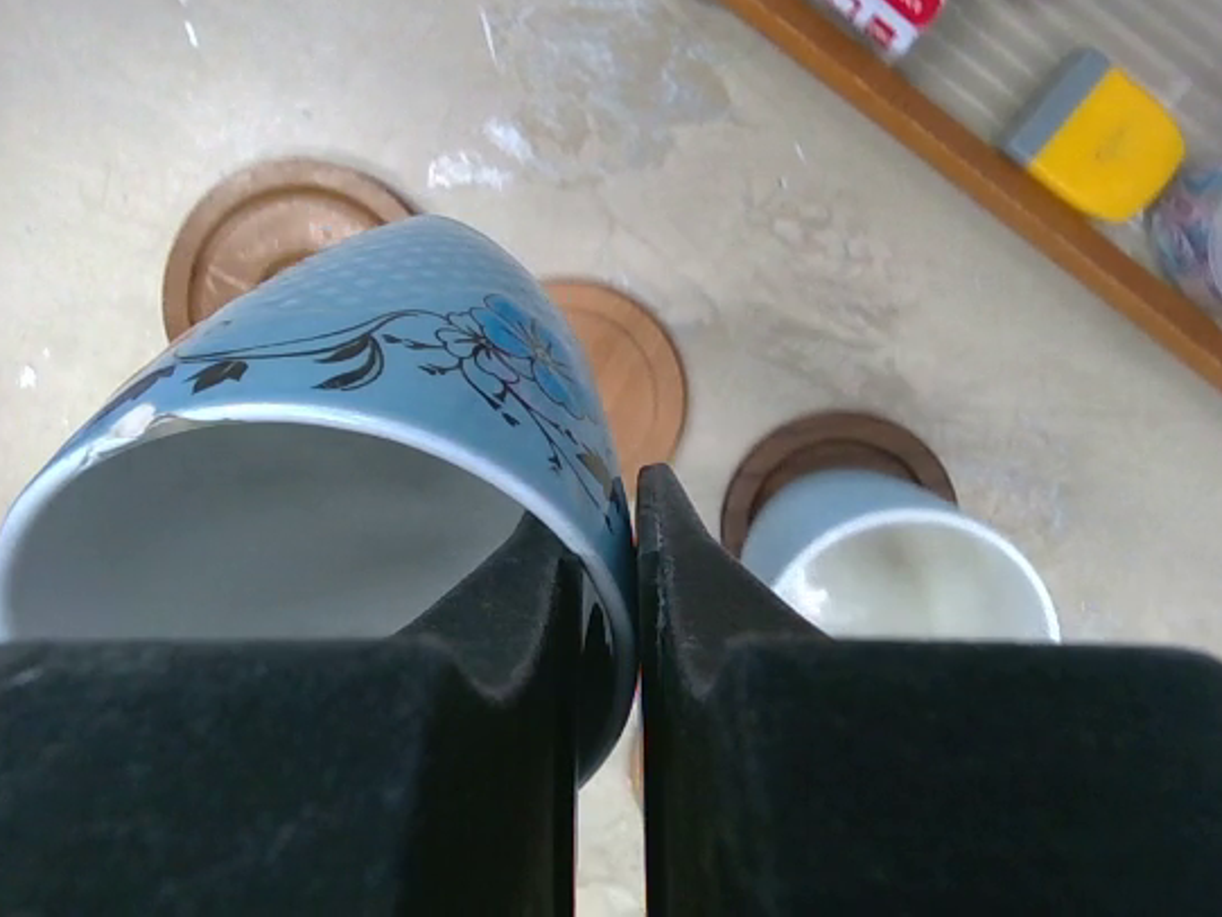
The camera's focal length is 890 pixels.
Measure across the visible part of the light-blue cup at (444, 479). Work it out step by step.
Actual span ≈ 6.4 cm
Edges: (109, 402), (629, 522)
Apparent span = √((629 − 109)² + (522 − 402)²) = 534 px
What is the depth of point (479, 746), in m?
0.043
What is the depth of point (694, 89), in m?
0.329
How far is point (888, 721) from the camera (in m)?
0.033
